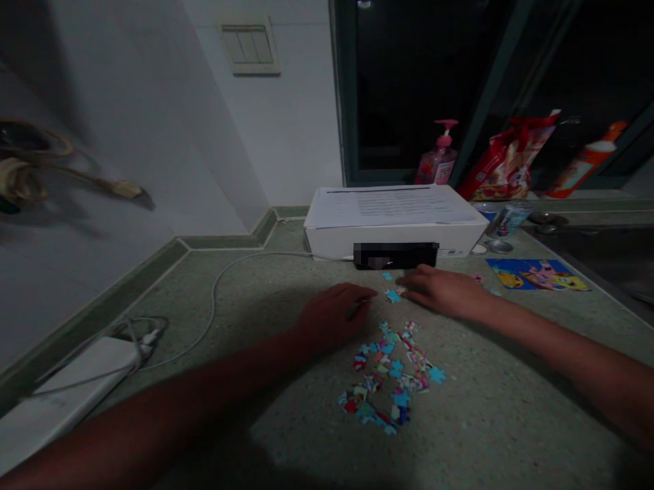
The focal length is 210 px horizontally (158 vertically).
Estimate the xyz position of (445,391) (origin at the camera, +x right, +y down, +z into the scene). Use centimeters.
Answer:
(14.8, 24.0, 24.5)

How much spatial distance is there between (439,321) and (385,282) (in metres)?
0.12

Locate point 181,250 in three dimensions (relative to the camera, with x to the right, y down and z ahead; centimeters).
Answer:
(-34.4, 1.9, 55.9)

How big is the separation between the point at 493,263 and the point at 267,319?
471 millimetres

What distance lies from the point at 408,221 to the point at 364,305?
217 mm

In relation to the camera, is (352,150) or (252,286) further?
(352,150)

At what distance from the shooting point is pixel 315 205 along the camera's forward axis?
18.45 inches

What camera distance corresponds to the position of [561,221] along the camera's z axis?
18.51 inches

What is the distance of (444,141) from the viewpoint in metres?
0.48

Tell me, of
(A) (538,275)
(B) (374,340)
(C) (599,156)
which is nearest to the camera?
(B) (374,340)

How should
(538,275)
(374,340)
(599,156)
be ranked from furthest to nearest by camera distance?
1. (599,156)
2. (538,275)
3. (374,340)

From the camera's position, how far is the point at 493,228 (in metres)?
0.48

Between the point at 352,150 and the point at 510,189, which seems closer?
the point at 510,189

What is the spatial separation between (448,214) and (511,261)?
0.21 m

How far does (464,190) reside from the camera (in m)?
0.59

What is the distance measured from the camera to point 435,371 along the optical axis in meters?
0.26

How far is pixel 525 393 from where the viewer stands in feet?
0.75

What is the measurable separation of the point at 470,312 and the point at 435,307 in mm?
51

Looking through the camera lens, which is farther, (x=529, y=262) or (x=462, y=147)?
(x=462, y=147)

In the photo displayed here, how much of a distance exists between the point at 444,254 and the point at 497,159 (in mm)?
356

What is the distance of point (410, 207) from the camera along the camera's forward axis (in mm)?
421

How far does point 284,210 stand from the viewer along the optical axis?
0.65m

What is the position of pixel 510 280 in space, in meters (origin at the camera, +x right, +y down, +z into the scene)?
(0.357, 0.092, 0.366)
